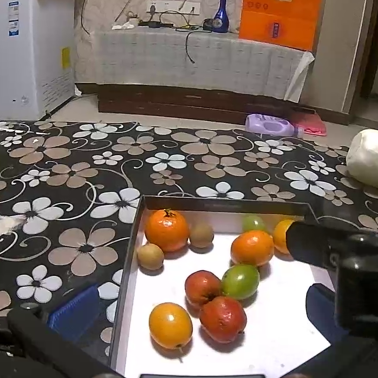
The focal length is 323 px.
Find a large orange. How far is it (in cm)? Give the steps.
Position in the image: (166, 230)
Opposite edges: (144, 231), (189, 231)
Apparent size = 189 - 144 = 45 px
True size ≈ 4.3 cm
Depth = focal length * true size / apparent size = 323 * 4.3 / 45 = 30.9 cm
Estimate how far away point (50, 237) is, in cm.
31.3
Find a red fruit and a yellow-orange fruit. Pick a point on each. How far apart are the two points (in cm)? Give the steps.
Red fruit: at (203, 288), depth ≈ 24.7 cm
Yellow-orange fruit: at (171, 326), depth ≈ 21.6 cm
Offset across the image ≈ 3.1 cm
Depth offset = 24.7 - 21.6 = 3.1 cm
Total distance = sqrt(offset across the image^2 + depth offset^2) = sqrt(3.1^2 + 3.1^2) = 4.4 cm
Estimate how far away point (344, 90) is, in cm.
203.6
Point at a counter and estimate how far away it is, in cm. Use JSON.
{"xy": [2, 199], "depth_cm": 35.3}
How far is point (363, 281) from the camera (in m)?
0.086
